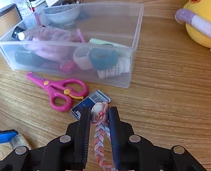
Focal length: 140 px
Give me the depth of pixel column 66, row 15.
314 mm
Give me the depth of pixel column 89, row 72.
208 mm
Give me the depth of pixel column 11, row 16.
276 mm
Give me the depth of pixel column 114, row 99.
201 mm
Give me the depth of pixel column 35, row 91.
226 mm
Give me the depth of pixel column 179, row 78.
211 mm
